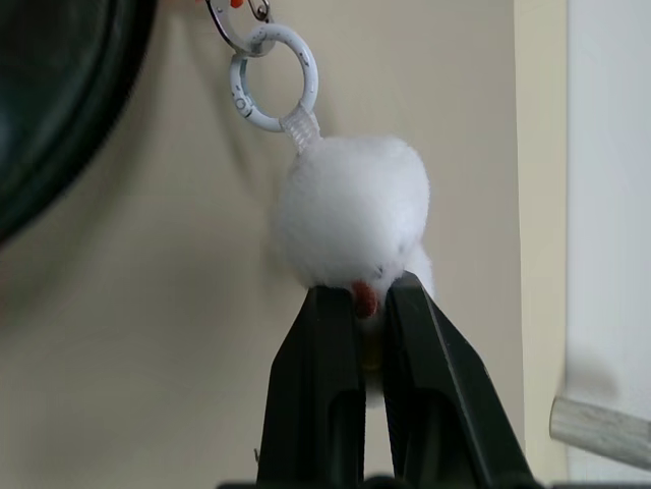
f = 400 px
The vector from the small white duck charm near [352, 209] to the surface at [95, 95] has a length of 6 centimetres.
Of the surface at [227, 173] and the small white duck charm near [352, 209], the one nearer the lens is the small white duck charm near [352, 209].
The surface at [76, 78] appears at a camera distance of 8 centimetres.
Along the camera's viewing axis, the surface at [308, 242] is 8 centimetres out.
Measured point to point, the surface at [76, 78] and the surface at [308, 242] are 6 centimetres apart.
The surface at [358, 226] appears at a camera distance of 8 centimetres.
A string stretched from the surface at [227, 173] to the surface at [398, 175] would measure 5 centimetres.
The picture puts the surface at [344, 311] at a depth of 7 centimetres.
